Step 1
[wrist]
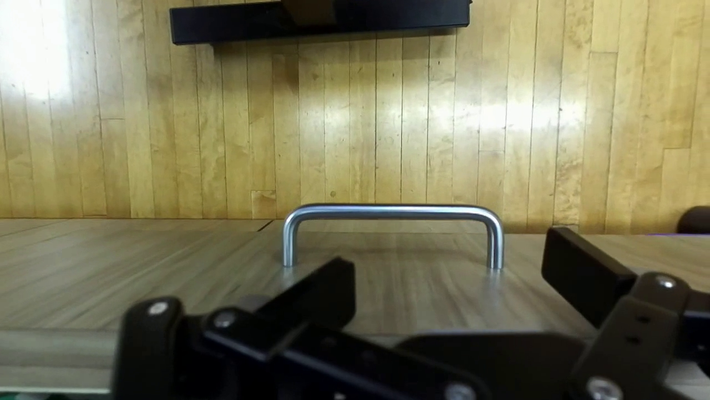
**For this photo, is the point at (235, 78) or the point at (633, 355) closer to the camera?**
the point at (633, 355)

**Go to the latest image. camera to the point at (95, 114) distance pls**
about 36.8 in

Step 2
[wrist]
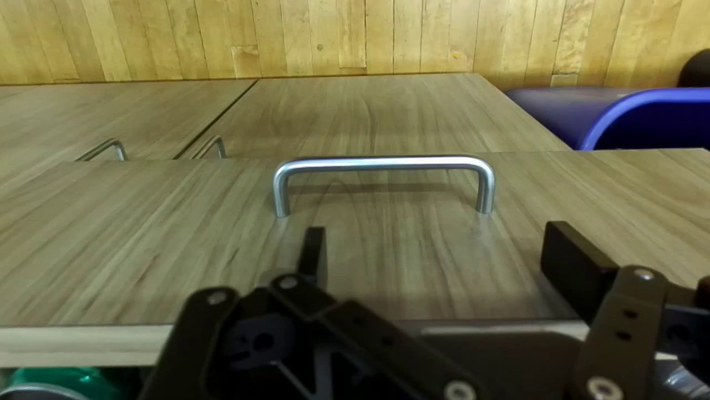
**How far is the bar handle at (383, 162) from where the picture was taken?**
about 7.5 in

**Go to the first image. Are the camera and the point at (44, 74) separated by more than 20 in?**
yes

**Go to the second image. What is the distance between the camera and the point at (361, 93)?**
about 27.0 in

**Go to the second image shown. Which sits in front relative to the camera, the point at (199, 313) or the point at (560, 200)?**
the point at (199, 313)

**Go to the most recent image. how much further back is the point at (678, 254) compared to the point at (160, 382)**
about 3.6 in

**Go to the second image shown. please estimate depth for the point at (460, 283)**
about 6.2 in

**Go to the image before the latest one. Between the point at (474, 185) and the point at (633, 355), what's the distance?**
about 34.5 in

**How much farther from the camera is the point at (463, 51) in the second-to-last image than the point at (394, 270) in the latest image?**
28.6 in

